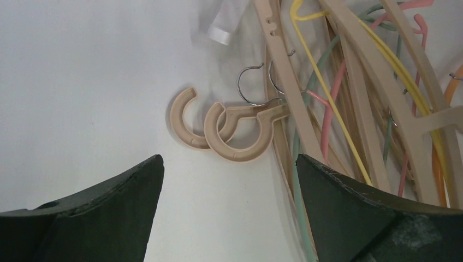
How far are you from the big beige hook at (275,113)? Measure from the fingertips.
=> 15.1 cm
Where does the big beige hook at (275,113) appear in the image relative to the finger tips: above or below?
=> above
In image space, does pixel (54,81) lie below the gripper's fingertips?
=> no
